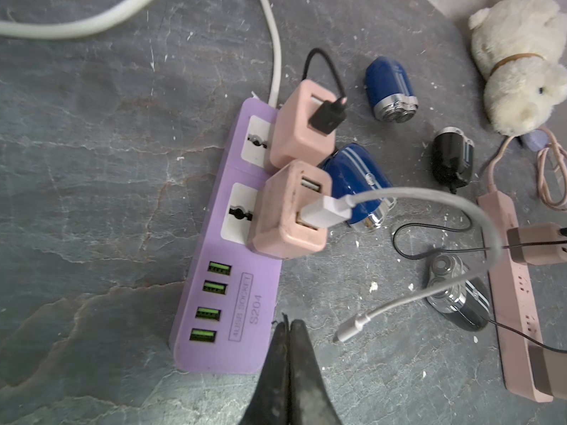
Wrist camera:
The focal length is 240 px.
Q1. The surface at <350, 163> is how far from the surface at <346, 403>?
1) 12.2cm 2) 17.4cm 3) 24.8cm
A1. 2

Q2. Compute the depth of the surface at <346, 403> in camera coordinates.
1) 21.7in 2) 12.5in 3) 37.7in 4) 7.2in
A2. 4

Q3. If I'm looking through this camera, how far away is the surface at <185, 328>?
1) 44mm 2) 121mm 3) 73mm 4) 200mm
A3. 2

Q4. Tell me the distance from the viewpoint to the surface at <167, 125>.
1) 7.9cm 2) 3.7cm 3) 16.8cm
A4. 3

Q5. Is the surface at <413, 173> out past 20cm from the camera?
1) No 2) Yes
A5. 2

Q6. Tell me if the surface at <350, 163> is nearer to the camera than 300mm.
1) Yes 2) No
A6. 1

